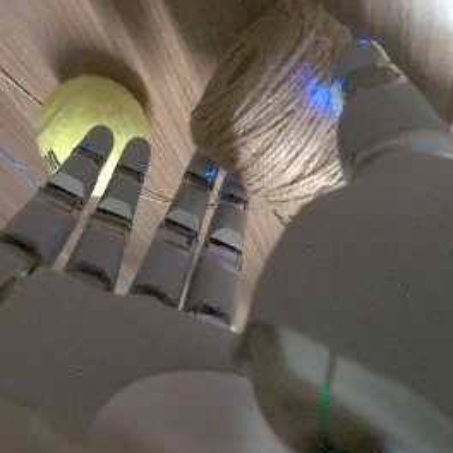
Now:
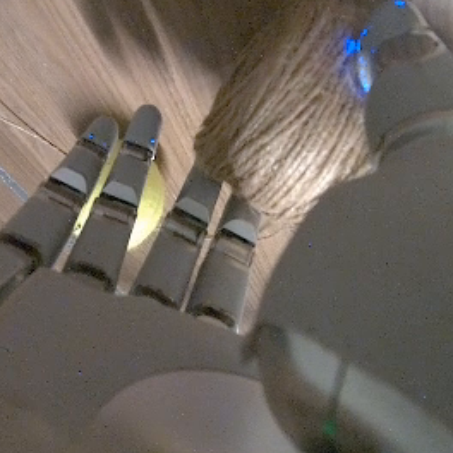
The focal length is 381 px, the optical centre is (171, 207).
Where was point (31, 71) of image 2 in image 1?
[8, 2]
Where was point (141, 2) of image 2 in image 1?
out of view
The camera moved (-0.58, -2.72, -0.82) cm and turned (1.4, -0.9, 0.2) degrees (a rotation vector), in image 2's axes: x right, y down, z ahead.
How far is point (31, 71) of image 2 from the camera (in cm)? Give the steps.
Match in image 1: (8, 2)
Lens distortion: small, but non-square pixels can throw off triangulation
Estimated depth ≈ 23.5 cm
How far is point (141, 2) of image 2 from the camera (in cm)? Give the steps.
Match in image 1: out of view, so can't triangulate
Estimated depth ≈ 16.9 cm
